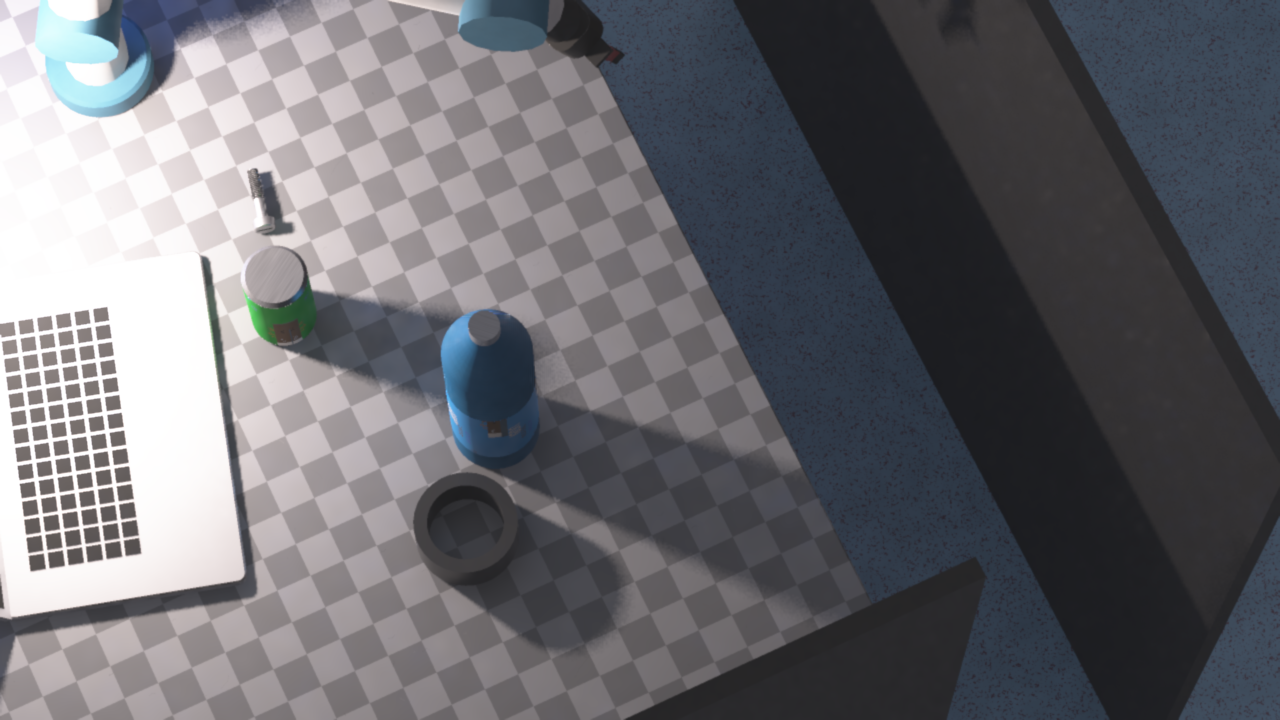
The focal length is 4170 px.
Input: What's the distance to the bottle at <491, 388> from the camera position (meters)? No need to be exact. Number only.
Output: 3.9
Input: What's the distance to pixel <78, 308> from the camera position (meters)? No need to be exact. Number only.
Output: 4.2
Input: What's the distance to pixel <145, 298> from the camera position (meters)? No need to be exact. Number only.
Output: 4.2
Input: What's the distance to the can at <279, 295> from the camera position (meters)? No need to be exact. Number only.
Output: 4.1
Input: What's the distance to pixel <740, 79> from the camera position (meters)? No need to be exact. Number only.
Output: 5.2
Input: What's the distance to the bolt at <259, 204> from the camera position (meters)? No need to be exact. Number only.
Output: 4.2
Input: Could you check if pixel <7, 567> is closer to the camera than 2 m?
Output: No
